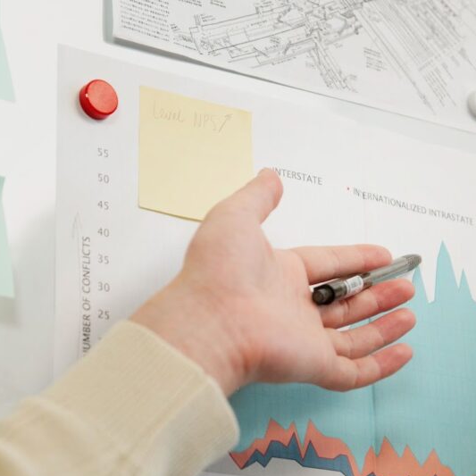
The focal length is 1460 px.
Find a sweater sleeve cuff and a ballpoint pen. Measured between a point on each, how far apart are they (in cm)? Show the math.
Sweater sleeve cuff: at (150, 404), depth ≈ 74.1 cm
Ballpoint pen: at (363, 280), depth ≈ 93.6 cm
Difference across the image ≈ 14.8 cm
Depth difference = 93.6 - 74.1 = 19.5 cm
Straight-line distance = √(difference across the image² + depth difference²) = √(14.8² + 19.5²) = 24.5 cm
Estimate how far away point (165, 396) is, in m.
0.749
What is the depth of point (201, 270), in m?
0.826
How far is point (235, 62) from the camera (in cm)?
100.2
